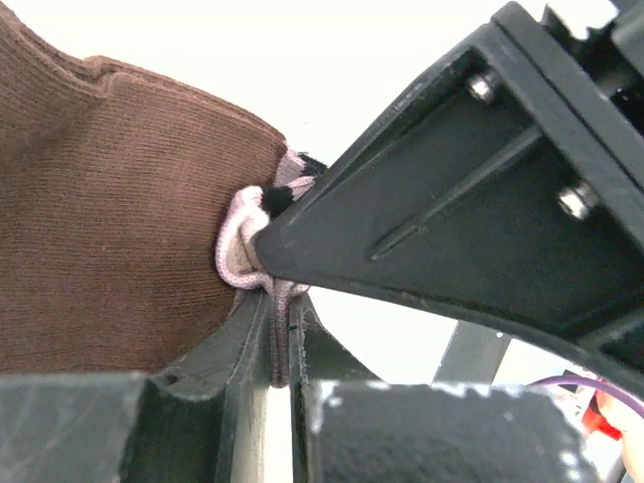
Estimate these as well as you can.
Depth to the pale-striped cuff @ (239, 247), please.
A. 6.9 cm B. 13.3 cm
B
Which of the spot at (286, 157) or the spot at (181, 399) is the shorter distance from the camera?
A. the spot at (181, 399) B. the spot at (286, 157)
A
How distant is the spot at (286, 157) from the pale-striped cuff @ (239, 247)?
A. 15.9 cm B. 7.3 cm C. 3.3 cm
C
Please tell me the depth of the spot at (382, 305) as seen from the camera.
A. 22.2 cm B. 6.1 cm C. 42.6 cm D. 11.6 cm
A
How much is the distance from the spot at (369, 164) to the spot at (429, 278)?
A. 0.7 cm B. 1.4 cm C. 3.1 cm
C
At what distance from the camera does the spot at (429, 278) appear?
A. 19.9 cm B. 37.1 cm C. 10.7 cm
C
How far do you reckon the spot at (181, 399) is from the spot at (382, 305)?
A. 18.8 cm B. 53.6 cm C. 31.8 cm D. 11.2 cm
A
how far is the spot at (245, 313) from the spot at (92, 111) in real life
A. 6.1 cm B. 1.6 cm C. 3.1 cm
A
